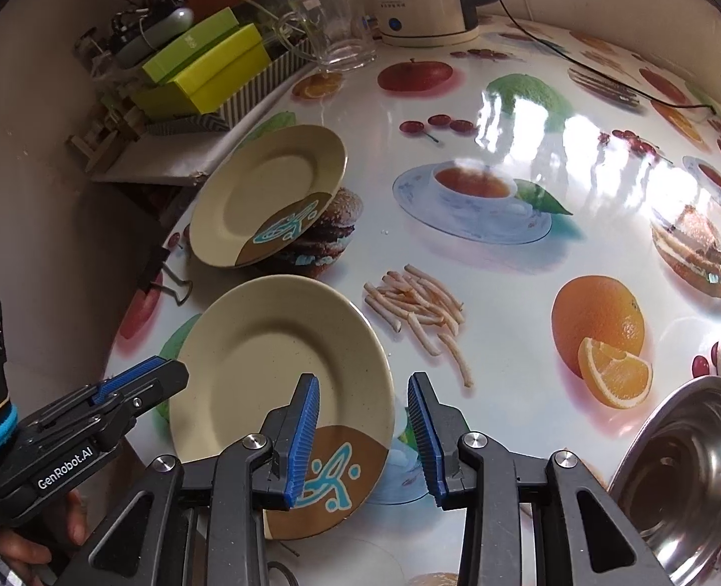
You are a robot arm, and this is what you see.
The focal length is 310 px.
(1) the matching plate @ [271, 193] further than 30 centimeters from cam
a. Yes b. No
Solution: b.
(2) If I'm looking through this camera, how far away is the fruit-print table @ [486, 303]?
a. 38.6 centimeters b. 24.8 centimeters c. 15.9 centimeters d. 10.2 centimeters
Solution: c.
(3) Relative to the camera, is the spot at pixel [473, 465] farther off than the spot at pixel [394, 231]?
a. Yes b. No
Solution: b.
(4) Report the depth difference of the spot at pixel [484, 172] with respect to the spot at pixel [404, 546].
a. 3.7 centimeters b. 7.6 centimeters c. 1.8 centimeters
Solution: b.
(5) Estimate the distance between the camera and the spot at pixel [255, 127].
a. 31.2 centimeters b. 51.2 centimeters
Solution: a.
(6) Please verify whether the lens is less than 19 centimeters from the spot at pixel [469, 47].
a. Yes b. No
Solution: b.
